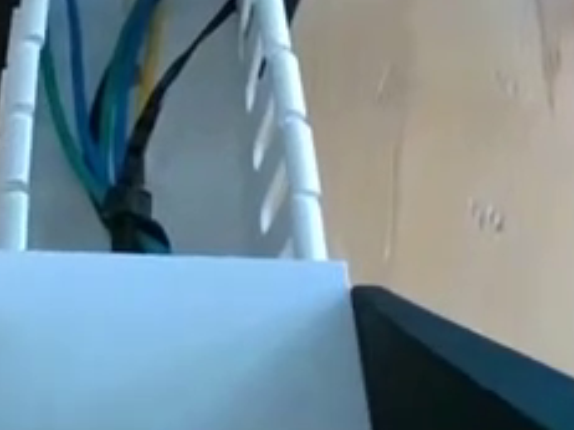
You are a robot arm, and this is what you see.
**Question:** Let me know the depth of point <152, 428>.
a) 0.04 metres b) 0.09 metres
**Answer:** b) 0.09 metres

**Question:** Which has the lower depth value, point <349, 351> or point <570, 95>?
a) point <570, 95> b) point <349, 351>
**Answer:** b) point <349, 351>

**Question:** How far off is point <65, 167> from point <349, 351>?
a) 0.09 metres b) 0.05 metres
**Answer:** a) 0.09 metres

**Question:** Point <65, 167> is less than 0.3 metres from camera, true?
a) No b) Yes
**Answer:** b) Yes

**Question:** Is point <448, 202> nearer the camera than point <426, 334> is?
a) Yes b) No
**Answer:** b) No

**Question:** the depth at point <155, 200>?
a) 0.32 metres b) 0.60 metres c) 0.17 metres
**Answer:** c) 0.17 metres

